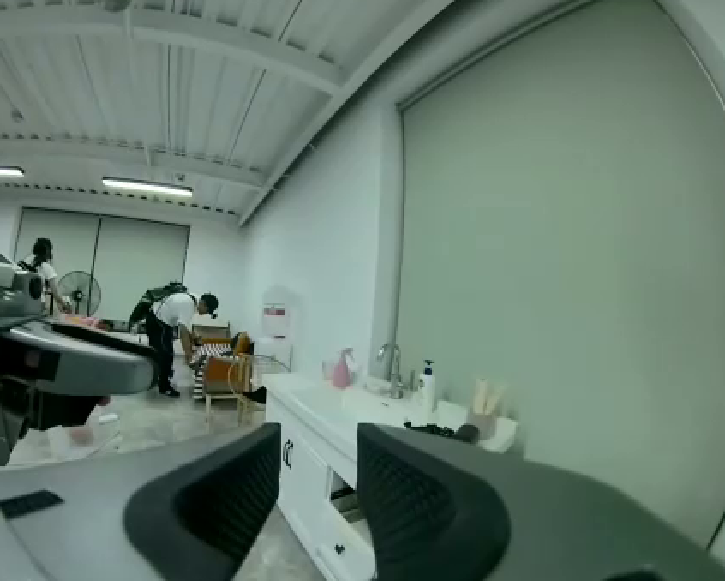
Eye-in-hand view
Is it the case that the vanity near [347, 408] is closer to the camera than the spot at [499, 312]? no
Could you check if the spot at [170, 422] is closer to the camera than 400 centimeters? yes
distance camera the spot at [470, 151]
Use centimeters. 120.6 centimeters
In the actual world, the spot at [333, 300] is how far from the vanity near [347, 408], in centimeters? 76.7 centimeters
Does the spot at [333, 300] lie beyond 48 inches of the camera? yes
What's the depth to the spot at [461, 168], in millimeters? 1243 millimeters
